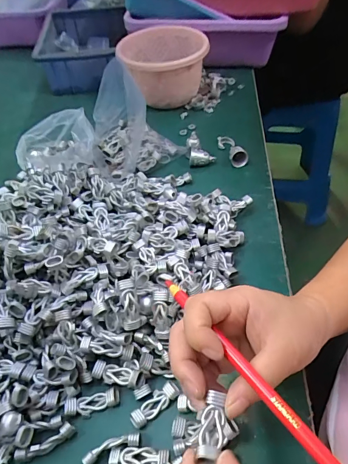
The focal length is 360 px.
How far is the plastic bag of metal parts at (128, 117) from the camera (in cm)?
50.4
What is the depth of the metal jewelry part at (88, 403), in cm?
31.0
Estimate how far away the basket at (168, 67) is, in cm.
63.4
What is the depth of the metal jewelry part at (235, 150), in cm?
54.4
